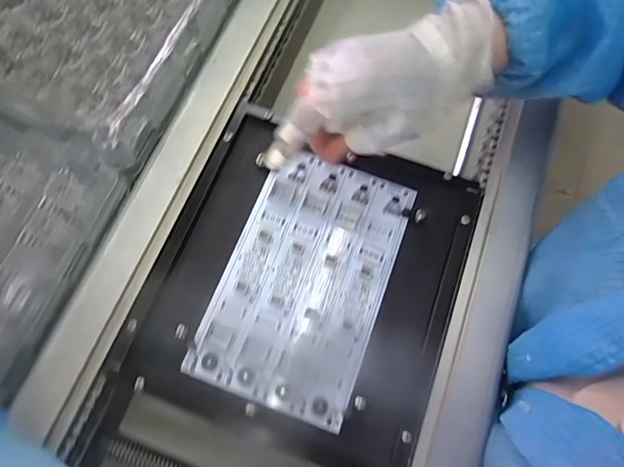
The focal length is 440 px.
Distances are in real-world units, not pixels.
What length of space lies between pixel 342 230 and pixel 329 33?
338 mm

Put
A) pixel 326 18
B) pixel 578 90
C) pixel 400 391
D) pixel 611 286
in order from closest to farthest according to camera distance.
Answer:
pixel 611 286
pixel 578 90
pixel 400 391
pixel 326 18

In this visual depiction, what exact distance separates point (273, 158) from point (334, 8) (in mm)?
362

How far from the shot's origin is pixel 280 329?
0.35 meters

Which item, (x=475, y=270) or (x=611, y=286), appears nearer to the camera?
(x=611, y=286)

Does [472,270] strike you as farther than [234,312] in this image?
Yes

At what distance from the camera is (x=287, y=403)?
335mm

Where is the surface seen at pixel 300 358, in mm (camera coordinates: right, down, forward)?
(-9, 99, 344)

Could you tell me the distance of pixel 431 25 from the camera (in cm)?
29.8

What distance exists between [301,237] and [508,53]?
0.21 metres

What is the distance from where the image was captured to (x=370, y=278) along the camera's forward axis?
0.37m

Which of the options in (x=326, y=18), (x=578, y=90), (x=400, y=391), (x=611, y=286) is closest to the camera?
(x=611, y=286)

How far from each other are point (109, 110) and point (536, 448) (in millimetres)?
385

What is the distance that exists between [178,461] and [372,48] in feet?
1.22

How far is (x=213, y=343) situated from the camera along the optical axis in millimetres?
344

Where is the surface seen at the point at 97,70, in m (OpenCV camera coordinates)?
(-0.183, -0.139, 0.374)

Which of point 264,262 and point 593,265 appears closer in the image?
point 593,265

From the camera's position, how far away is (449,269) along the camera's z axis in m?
0.39

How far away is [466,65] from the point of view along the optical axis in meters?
0.28

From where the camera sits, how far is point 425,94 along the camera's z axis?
29.0 centimetres

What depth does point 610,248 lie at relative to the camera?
0.950 ft

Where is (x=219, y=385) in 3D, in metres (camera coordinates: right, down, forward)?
(-0.071, 0.116, 0.335)

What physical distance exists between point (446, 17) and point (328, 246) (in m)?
0.19
